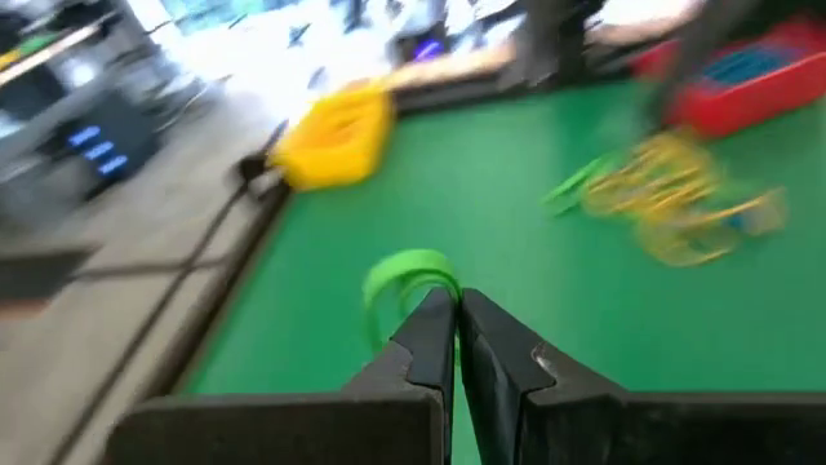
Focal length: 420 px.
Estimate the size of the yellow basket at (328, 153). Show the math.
Real size ≈ 17.7 cm
Edges: (297, 187), (386, 92)
Apparent size = √((386 - 297)² + (187 - 92)²) = 130 px
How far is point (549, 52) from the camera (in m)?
0.512
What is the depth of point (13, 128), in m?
2.568
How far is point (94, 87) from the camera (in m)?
2.771
